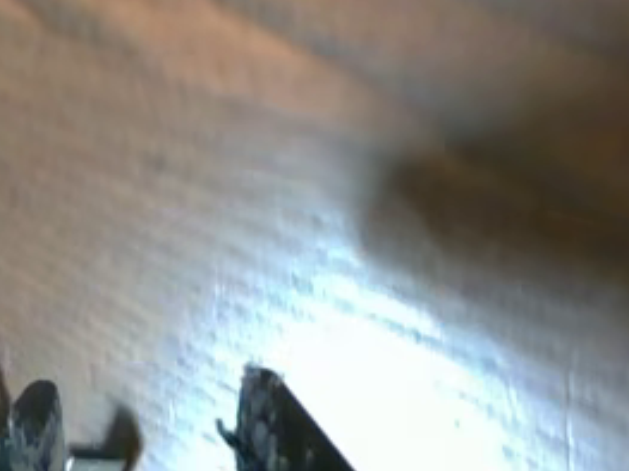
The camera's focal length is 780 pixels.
Q1. From this vantage point, how far off is the point at 44,80 in meters?
A1. 0.150 metres

Q2. From this vantage point, how far off is the point at 584,63 in meters?
A2. 0.115 metres

Q3. From this vantage point, how far off is the point at 292,386 in meters?
A3. 0.139 metres

